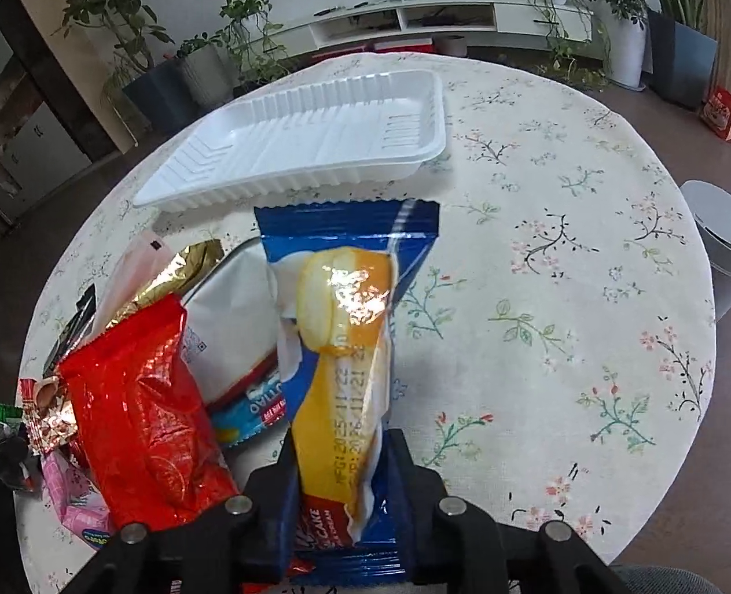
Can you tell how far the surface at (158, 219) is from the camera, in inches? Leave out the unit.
12.2

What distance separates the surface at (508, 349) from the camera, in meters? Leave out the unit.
0.150

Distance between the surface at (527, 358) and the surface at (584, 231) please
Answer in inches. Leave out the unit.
3.9

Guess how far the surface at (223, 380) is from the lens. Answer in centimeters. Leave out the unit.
13.6

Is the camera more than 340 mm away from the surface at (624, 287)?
No

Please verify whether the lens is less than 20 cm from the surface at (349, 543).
Yes

